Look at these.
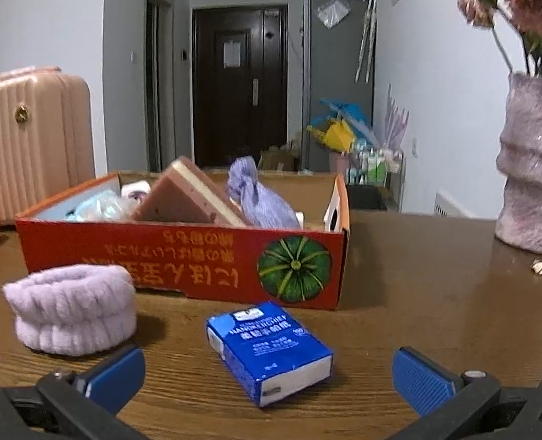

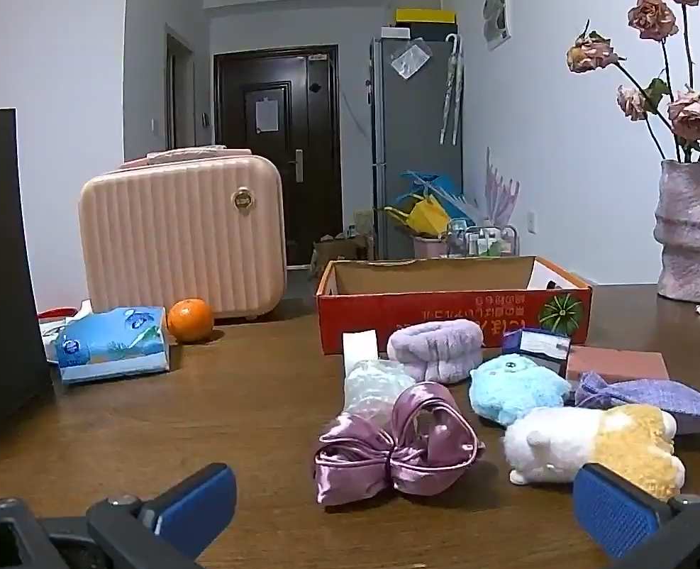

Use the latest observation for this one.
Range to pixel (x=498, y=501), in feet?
Estimated at 1 foot.
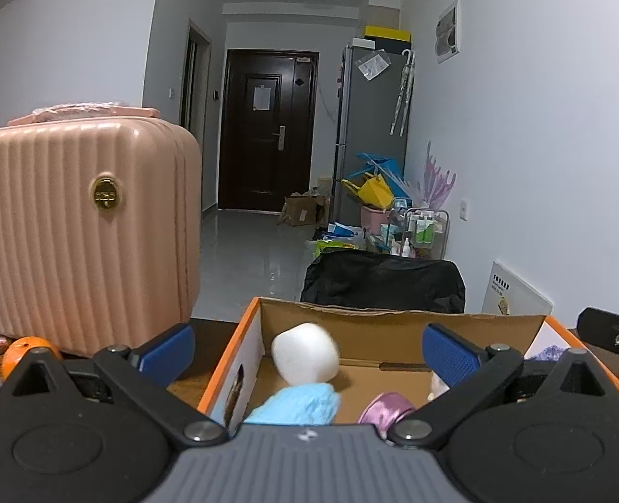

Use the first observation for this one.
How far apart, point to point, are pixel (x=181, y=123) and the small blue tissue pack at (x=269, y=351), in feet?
Roughly 14 feet.
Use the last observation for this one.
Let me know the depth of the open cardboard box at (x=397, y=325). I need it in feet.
Roughly 1 foot from the viewpoint.
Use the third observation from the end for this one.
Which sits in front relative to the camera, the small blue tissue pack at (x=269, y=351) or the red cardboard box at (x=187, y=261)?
The small blue tissue pack sits closer.
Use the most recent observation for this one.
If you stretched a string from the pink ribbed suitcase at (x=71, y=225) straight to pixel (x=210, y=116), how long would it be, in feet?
Estimated: 13 feet.
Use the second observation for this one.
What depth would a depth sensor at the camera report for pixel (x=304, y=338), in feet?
The camera is 2 feet from pixel (x=304, y=338).
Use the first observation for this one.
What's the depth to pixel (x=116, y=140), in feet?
I'd estimate 9 feet.
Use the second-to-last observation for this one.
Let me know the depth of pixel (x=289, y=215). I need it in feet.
Depth: 17 feet.
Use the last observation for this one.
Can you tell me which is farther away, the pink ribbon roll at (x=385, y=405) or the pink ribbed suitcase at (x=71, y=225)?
Probably the pink ribbed suitcase.
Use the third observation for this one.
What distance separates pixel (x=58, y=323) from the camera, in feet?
Close to 1 foot.
